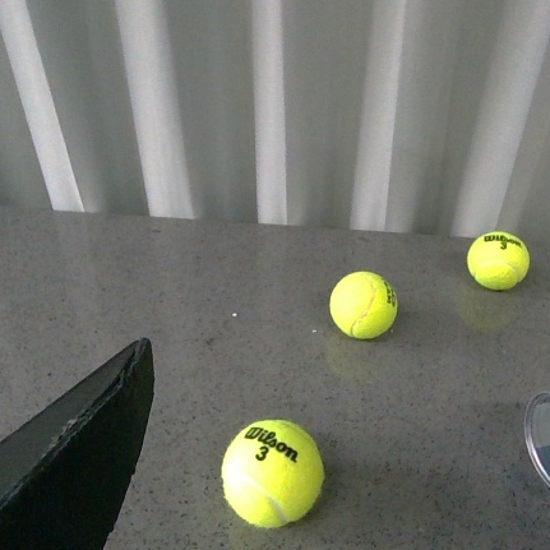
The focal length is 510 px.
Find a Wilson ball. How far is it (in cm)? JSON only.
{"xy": [364, 297], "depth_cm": 48.8}
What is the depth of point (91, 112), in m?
0.669
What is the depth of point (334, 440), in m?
0.407
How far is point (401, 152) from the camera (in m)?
0.653
